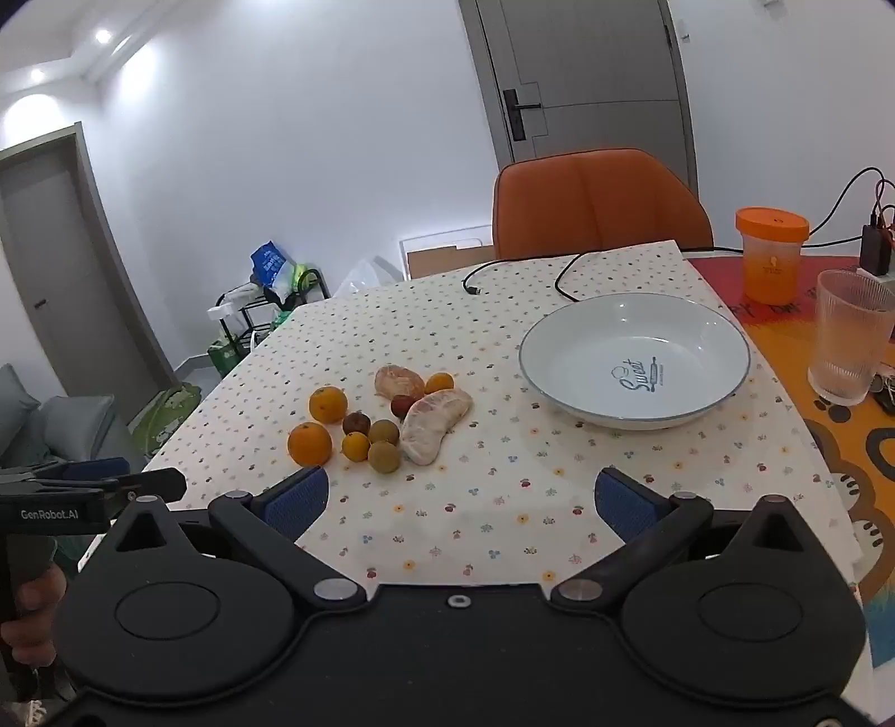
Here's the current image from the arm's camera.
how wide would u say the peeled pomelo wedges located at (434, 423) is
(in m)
0.039
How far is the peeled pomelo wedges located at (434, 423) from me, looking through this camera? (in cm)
35.3
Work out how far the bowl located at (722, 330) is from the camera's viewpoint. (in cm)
33.5
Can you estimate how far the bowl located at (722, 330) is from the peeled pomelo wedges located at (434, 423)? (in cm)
28.0
